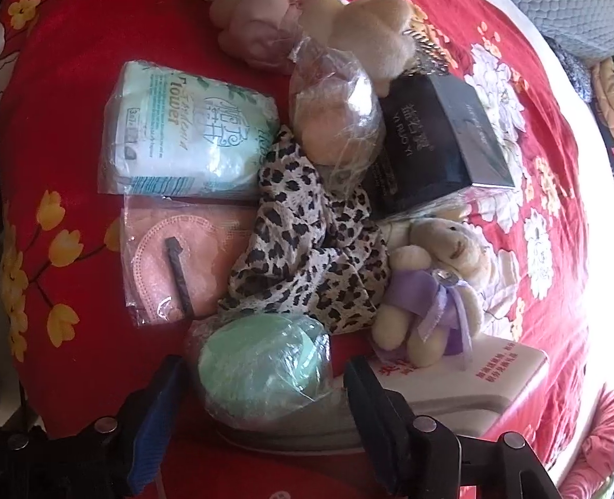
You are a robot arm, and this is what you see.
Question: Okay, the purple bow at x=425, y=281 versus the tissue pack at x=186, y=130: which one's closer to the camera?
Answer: the tissue pack

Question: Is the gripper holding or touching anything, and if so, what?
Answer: The gripper is open and doesn't appear to be holding anything.

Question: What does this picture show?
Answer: A robot gripper's view of assorted items, including wrapped packages, boxes, plush toys and a patterned cloth, spread on red floral fabric.

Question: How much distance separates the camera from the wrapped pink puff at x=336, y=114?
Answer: 0.116 meters

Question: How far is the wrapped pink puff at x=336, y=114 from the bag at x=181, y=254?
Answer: 0.079 meters

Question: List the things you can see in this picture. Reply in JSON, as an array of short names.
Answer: ["leopard-print cloth", "plastic-wrapped green round item", "plastic-wrapped peach round item", "white and green packet", "pink item in a clear packet", "black box", "teddy bear in purple", "fluffy plush items", "pale box with red writing", "red floral fabric", "black gripper fingers"]

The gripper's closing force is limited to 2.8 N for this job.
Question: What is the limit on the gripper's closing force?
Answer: The closing force is limited to 2.8 N.

